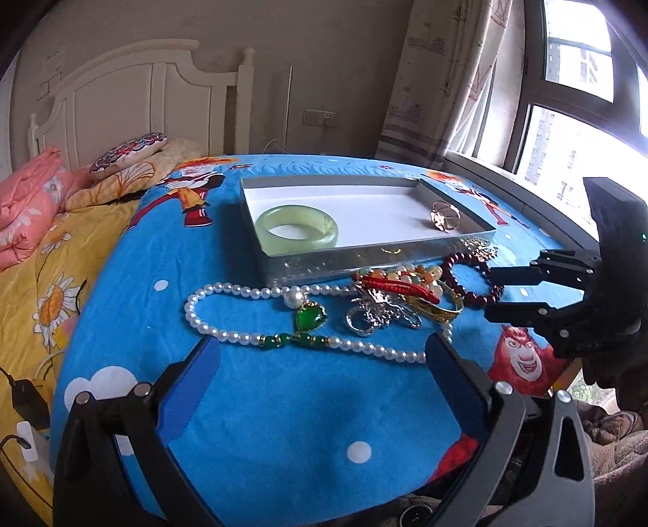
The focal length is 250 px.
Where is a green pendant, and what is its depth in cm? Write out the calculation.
Location: (311, 315)
Edges: (295, 319), (325, 313)
Size in pixels = √((325 - 295)² + (319 - 313)²) = 31 px
Real size ≈ 2.1 cm
Distance = focal length × real size / size in pixels = 250 × 2.1 / 31 = 16.9 cm
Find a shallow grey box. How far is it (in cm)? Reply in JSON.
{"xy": [374, 211], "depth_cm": 31.5}
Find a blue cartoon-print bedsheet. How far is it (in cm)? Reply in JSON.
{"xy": [293, 436], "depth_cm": 10.4}
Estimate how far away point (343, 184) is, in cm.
34.0
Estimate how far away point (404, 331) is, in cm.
16.6
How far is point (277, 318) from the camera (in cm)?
16.4
